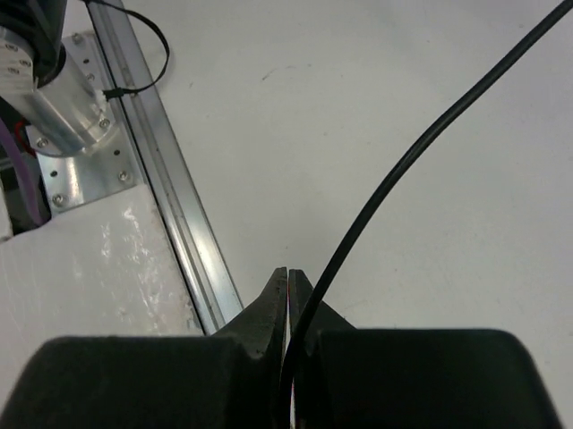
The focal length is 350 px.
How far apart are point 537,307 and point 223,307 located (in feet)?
0.974

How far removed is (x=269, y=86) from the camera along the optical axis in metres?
0.392

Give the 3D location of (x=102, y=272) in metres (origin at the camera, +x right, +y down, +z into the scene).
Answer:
(-0.167, 0.049, 0.311)

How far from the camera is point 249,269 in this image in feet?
1.068

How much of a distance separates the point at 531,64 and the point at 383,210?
28.4cm

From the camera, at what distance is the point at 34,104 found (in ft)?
0.932

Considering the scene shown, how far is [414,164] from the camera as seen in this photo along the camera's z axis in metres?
0.373

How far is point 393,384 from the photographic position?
3.1cm

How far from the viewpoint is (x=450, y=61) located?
1.386ft

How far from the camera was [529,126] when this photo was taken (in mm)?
400

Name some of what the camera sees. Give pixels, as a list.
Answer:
- black cable (403, 171)

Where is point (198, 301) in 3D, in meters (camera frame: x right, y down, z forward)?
(-0.082, 0.075, 0.311)

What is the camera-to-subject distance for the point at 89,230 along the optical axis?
12.65 inches

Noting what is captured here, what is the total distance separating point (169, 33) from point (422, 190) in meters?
0.336

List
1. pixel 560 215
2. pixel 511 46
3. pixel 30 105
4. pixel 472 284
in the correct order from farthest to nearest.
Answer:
pixel 511 46
pixel 560 215
pixel 472 284
pixel 30 105

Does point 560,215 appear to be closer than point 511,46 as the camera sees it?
Yes

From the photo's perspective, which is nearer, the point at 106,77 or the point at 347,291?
the point at 347,291

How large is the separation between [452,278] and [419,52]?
0.896 ft
